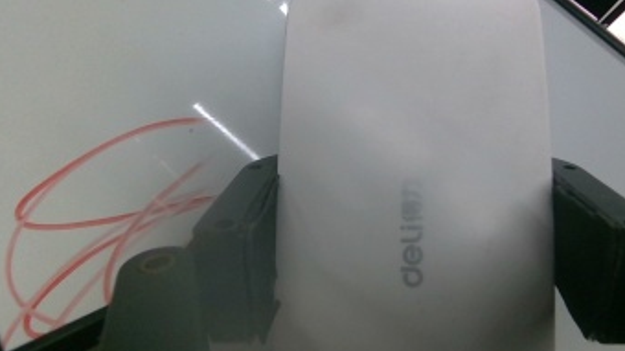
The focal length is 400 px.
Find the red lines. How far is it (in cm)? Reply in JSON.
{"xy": [81, 225], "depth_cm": 11.9}
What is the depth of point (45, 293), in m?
0.117
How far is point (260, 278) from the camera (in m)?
0.074
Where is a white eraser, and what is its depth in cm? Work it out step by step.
Location: (414, 166)
Edge pixels: (280, 170), (550, 170)
Apparent size = 550 − 280 = 270 px
Real size ≈ 5.8 cm
Distance = focal length × real size ÷ apparent size = 400 × 5.8 ÷ 270 = 8.6 cm
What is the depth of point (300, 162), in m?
0.087
